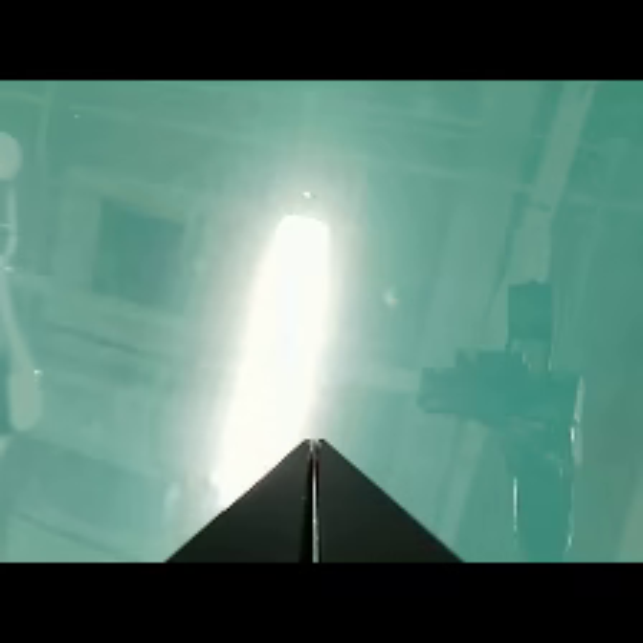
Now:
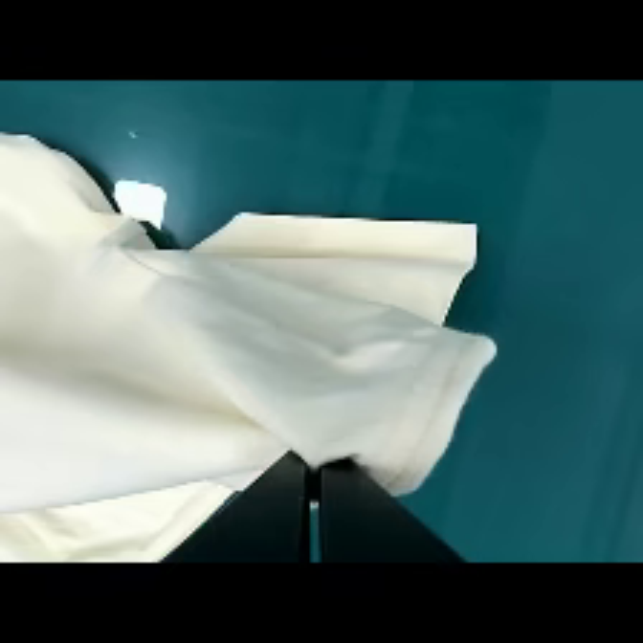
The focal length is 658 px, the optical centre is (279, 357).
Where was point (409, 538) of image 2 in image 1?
on the gripper
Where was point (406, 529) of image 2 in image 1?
on the gripper
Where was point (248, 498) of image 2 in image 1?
on the gripper
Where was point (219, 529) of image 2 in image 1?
on the gripper
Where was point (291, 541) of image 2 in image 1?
on the gripper
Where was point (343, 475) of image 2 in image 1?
on the gripper
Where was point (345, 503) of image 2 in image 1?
on the gripper
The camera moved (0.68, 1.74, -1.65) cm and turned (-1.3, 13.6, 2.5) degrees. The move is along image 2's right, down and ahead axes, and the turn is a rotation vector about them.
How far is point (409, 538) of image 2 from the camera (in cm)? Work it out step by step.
Match in image 1: it moves with the camera, so can't triangulate
Depth ≈ 11.1 cm
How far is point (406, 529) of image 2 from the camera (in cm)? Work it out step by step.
Match in image 1: it moves with the camera, so can't triangulate
Depth ≈ 11.5 cm
